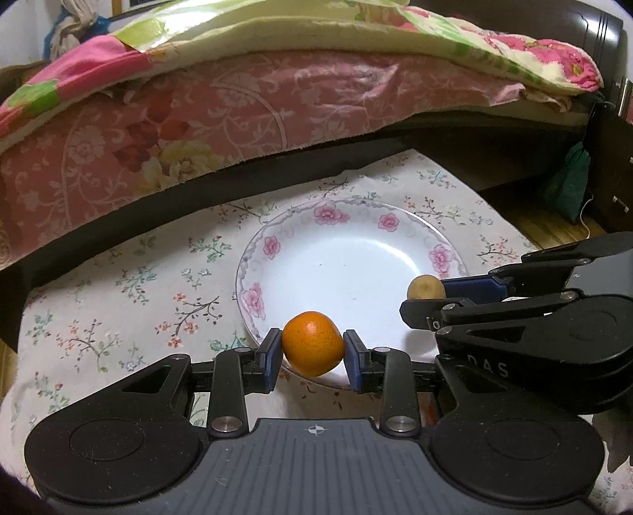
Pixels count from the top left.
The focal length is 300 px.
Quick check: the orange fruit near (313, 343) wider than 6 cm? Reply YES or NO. NO.
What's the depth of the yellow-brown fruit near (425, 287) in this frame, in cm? 17
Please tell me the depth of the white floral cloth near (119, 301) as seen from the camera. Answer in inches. 9
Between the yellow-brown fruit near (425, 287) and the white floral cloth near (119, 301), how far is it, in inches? 10
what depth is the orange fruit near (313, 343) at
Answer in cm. 14
